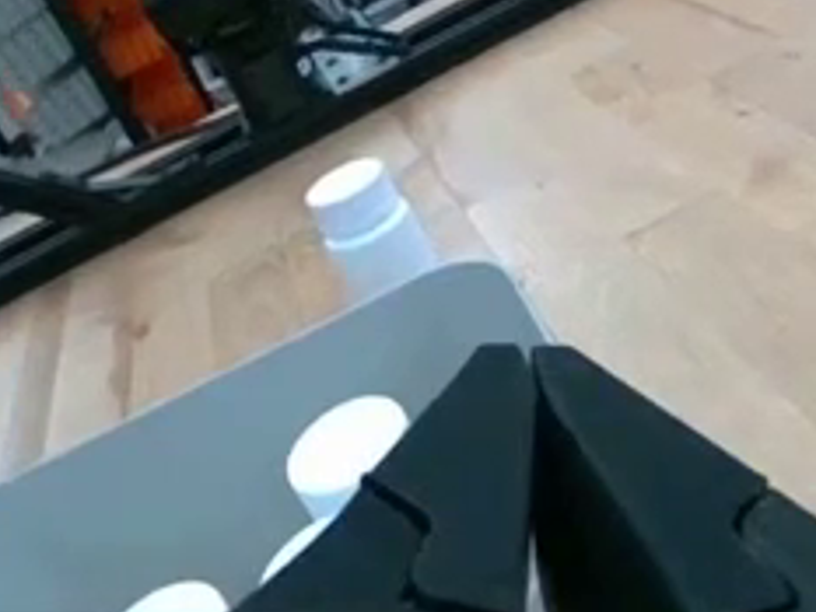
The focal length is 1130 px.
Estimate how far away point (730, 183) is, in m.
0.48
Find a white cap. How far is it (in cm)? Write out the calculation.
Pixel: (351, 435)
Opposite edges: (298, 495), (394, 399)
Size in pixels = sqrt((394 - 298)**2 + (495 - 399)**2) = 136 px
Real size ~ 3.6 cm
Distance from the camera = focal length * real size / size in pixels = 1130 * 3.6 / 136 = 29.9 cm
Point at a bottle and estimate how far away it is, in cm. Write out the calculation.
Pixel: (369, 222)
Opposite edges: (328, 245), (408, 207)
Size in pixels = sqrt((408 - 328)**2 + (245 - 207)**2) = 89 px
Real size ~ 3.6 cm
Distance from the camera = focal length * real size / size in pixels = 1130 * 3.6 / 89 = 45.7 cm
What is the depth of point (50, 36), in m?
3.01
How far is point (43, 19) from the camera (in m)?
2.99
